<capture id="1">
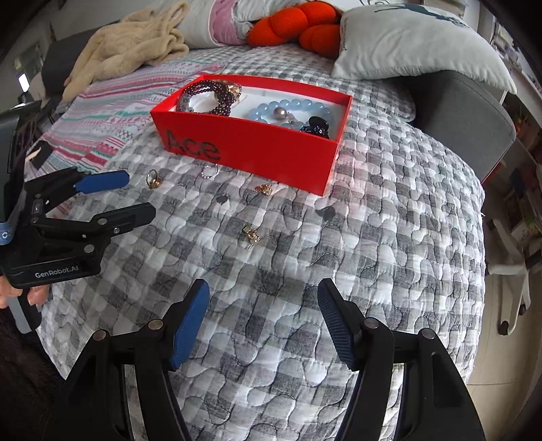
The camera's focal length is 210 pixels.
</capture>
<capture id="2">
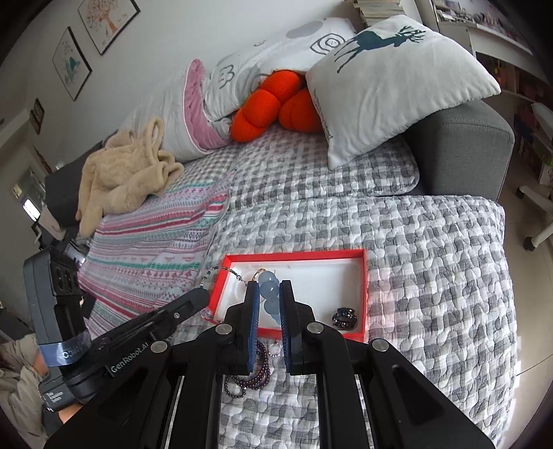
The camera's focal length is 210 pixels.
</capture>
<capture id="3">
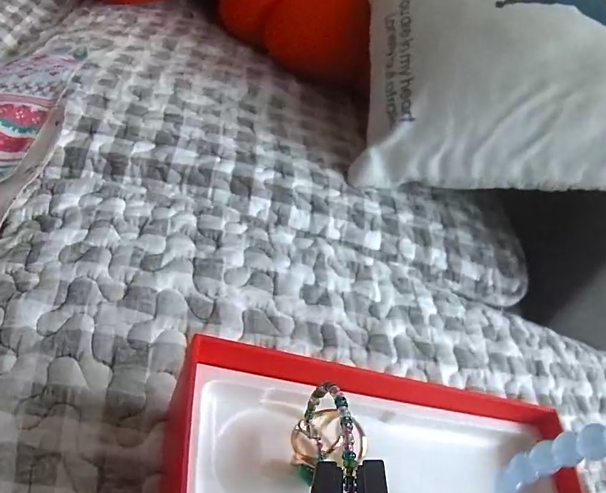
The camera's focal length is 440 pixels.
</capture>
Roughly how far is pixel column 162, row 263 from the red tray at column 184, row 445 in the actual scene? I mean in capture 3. Close to 14.5 cm.
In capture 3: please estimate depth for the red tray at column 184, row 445 That's 14.9 cm.
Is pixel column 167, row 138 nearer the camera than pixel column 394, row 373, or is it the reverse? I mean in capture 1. pixel column 394, row 373
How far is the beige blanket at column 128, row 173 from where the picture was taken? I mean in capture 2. 82.6 cm or so.
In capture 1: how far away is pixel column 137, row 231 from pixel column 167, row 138 Roughly 10.3 cm.
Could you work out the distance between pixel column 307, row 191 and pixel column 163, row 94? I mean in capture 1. Somewhere around 45.2 cm.
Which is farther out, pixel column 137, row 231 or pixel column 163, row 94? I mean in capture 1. Pixel column 163, row 94 is farther.
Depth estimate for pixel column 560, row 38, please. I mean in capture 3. The camera is 40.4 cm from pixel column 560, row 38.
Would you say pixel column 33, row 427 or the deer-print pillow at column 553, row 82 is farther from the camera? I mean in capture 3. The more distant is the deer-print pillow at column 553, row 82.
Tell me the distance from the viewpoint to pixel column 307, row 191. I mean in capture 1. 17.3 cm.
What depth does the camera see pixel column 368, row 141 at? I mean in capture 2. Close to 33.6 cm.
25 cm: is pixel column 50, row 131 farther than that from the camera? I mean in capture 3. Yes.
